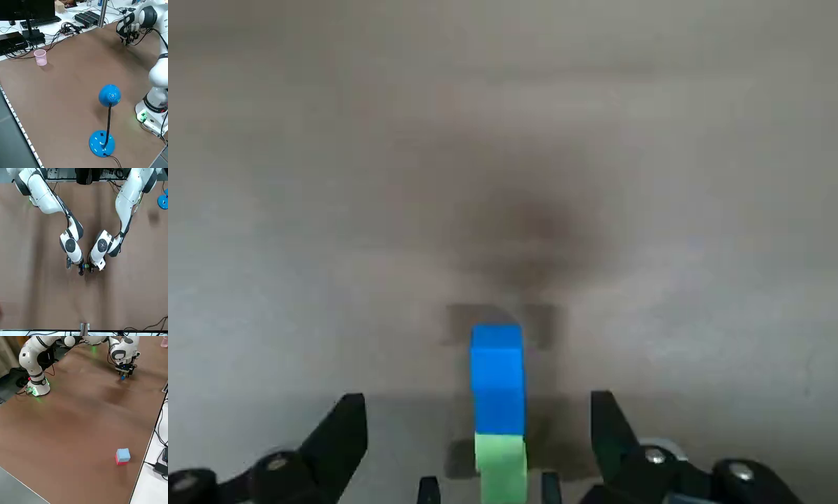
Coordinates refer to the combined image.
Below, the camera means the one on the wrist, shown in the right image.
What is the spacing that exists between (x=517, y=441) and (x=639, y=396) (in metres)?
0.06

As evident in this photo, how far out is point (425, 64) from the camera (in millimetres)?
138

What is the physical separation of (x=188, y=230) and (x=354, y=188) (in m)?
0.07

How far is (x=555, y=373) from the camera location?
0.17 metres

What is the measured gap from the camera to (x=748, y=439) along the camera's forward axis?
18.0 centimetres

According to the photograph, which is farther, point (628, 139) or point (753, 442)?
point (753, 442)

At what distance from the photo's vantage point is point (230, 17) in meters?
0.14

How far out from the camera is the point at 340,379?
0.17m

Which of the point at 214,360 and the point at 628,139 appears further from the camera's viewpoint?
the point at 214,360

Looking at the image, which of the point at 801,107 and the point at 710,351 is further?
the point at 710,351

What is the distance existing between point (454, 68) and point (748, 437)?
0.644 ft

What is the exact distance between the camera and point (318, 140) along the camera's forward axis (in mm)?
146

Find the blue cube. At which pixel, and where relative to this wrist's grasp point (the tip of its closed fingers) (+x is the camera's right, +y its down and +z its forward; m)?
(498, 377), offset (0.007, -0.014, -0.021)

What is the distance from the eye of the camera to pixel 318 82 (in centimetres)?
14.0

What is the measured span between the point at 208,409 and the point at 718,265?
0.23 m

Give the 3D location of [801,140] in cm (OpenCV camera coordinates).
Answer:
(10.6, -4.0, 14.3)

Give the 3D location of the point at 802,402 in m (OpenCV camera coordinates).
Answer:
(0.129, 0.064, 0.173)

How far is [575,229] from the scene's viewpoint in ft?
0.51
